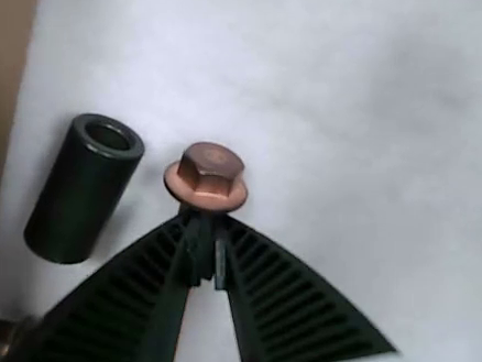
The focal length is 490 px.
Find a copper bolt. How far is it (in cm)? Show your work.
Pixel: (207, 177)
Edges: (164, 177), (243, 177)
Apparent span = 243 − 164 = 79 px
Real span ≈ 1.9 cm
Distance = focal length × real span / apparent span = 490 × 1.9 / 79 = 11.8 cm
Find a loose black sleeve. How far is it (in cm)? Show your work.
Pixel: (84, 189)
Edges: (46, 260), (116, 120)
Apparent span = √((116 − 46)² + (260 − 120)²) = 157 px
Real span ≈ 3.7 cm
Distance = focal length × real span / apparent span = 490 × 3.7 / 157 = 11.5 cm
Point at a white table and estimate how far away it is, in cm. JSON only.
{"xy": [381, 54], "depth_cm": 11.2}
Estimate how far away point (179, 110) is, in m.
0.118
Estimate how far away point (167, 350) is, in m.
0.101
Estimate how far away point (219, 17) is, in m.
0.109
